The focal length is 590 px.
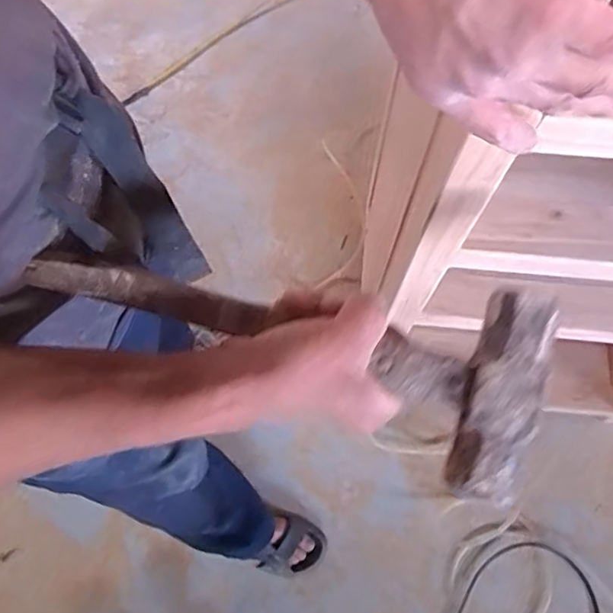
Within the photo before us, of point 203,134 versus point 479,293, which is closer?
point 479,293

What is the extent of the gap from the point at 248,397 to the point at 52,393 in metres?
0.106

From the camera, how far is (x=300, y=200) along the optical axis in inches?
56.27

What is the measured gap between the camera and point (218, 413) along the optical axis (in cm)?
32.4

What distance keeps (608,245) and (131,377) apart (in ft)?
1.339

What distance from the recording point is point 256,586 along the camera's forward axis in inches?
46.39

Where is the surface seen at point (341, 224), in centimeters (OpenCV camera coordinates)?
(8.3, -19.5, 141.5)

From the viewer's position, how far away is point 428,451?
4.038 ft

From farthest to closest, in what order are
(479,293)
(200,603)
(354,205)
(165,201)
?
(354,205)
(200,603)
(479,293)
(165,201)

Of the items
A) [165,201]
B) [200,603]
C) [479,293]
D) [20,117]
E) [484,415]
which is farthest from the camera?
[200,603]

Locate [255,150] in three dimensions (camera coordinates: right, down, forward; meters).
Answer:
(-0.127, -0.388, 1.471)

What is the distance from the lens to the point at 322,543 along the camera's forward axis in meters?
1.160

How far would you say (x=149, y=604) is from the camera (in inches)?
44.52

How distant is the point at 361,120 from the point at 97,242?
1.221m

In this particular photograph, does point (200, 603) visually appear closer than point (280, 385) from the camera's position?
No

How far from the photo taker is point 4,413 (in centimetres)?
30.4

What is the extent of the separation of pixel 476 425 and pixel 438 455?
3.028 ft

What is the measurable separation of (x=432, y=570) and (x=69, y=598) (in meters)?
0.699

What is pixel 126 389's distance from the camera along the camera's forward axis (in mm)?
327

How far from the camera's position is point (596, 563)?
1.175 metres

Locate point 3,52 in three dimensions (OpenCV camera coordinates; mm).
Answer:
(-143, -120, 274)

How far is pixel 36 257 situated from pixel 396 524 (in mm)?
1006

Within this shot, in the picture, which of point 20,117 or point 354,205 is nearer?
point 20,117
